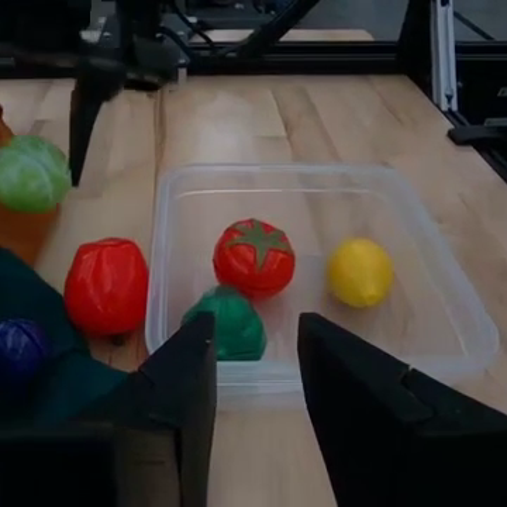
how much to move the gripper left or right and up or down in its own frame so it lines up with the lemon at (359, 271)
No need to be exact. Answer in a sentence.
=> To center the lemon at (359, 271) on the tool axis, the gripper moves 8 centimeters to the right and 5 centimeters down.
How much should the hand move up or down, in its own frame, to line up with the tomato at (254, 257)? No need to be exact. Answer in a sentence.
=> The gripper's vertical error to the tomato at (254, 257), expressed in its own frame, is 4 centimeters down.
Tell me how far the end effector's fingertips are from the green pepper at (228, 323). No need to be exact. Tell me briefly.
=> Estimated at 14 centimeters.
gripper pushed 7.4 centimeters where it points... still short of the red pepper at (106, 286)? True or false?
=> true
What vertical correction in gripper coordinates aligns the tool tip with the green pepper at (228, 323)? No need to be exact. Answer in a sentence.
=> It's 6 centimeters down.
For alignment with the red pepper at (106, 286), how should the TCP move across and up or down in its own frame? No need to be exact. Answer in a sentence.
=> It's 8 centimeters to the left and 5 centimeters down in the gripper's frame.
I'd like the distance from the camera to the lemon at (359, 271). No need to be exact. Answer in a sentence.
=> I'd say 29 centimeters.
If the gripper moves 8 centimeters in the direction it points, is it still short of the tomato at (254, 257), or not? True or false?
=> true
